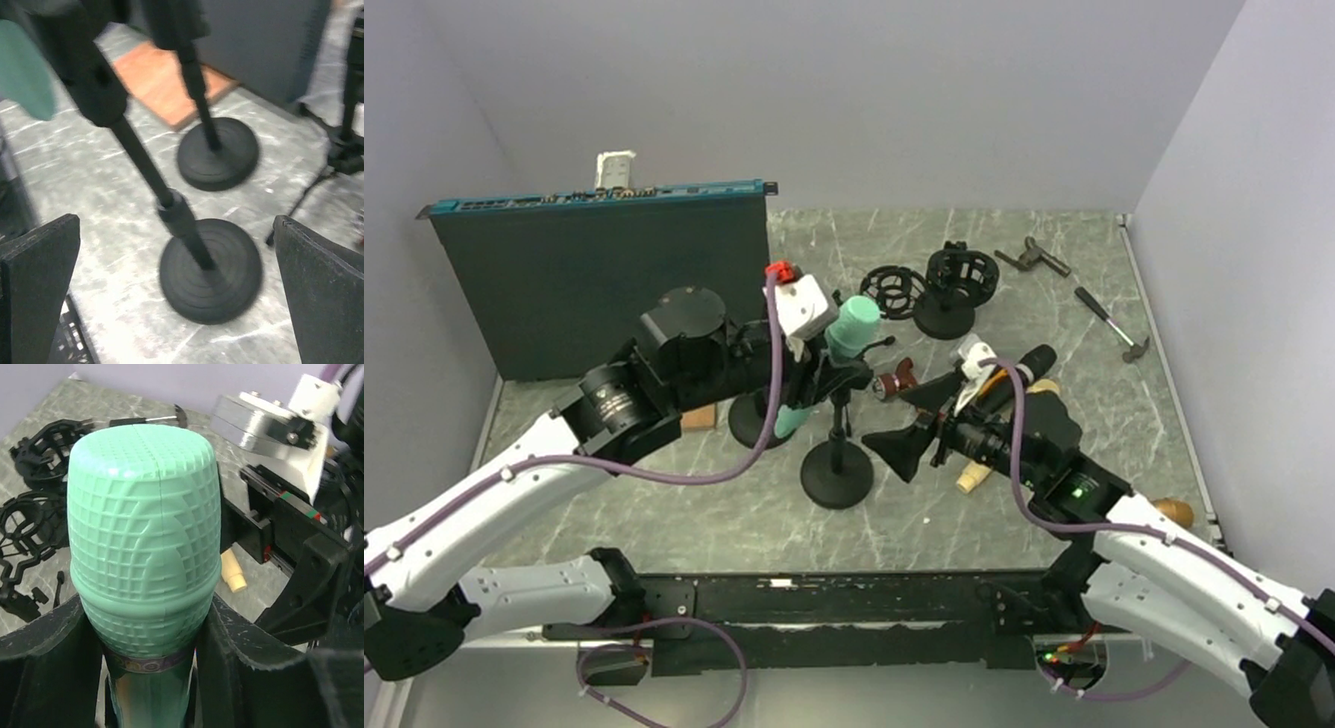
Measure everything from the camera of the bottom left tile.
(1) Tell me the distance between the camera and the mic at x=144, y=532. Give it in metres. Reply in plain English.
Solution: The mic at x=144, y=532 appears at a camera distance of 0.071 metres.
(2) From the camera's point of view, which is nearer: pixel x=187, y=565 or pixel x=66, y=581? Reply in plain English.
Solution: Comparing pixel x=187, y=565 with pixel x=66, y=581, the nearer to the camera is pixel x=187, y=565.
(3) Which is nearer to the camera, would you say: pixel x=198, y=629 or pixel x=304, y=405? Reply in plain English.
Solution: Of the two, pixel x=198, y=629 and pixel x=304, y=405, the one nearest the camera is pixel x=198, y=629.
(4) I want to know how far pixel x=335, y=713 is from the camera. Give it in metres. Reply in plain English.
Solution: Pixel x=335, y=713 appears at a camera distance of 0.031 metres.
